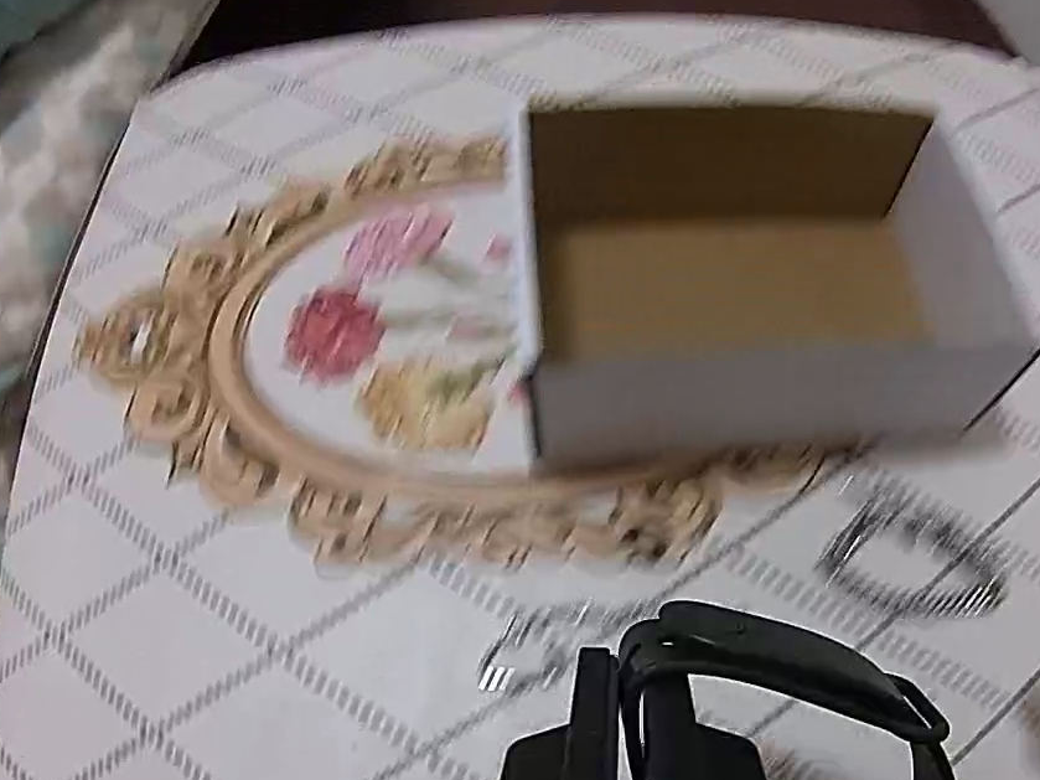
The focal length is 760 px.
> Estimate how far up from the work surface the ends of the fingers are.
The tool tip's height over the work surface is 12.4 centimeters.
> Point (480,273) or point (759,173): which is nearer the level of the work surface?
The one that's lower is point (480,273).
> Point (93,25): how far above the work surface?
Relative to the work surface, the height of point (93,25) is 1.9 centimeters.
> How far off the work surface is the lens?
The lens's height over the work surface is 25.7 centimeters.
